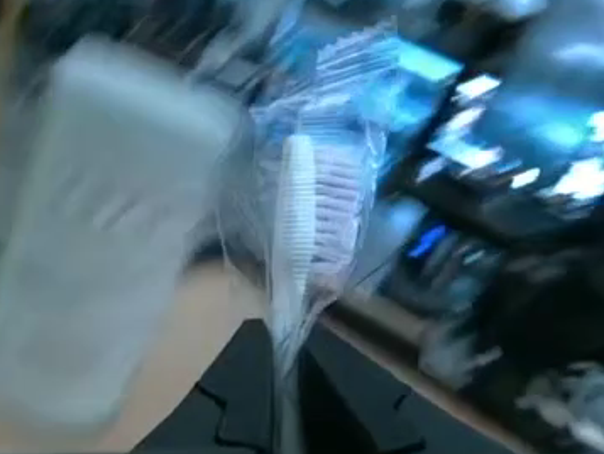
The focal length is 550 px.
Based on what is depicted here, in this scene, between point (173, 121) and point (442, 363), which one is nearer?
point (173, 121)

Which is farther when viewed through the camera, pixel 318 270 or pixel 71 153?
pixel 71 153

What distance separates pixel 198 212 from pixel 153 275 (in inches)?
1.75

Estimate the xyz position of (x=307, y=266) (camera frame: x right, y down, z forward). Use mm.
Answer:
(1, 8, 108)

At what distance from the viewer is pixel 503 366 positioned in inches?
25.45

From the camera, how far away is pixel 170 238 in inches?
11.85

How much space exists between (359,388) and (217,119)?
25.2cm

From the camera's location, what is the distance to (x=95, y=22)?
439.6 cm

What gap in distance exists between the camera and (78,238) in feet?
0.898

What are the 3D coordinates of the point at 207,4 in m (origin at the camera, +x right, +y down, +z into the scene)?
(-0.800, -1.852, 4.548)

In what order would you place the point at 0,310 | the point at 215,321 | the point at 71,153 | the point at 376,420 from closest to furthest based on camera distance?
1. the point at 376,420
2. the point at 71,153
3. the point at 0,310
4. the point at 215,321

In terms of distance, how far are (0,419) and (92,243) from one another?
5.13 inches

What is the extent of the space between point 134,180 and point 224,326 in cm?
31.2

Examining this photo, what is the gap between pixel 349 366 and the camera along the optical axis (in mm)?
84

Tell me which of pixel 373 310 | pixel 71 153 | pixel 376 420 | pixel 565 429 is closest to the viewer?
pixel 376 420

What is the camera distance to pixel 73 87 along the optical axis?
0.857ft

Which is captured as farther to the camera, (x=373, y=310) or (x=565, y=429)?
(x=373, y=310)

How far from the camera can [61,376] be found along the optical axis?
11.83 inches

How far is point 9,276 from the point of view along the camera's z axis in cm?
28.6

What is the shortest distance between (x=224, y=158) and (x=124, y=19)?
467.5cm

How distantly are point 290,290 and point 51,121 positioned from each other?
215 mm

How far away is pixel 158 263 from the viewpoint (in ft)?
0.998

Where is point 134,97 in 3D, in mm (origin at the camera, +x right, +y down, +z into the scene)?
(-84, -64, 266)
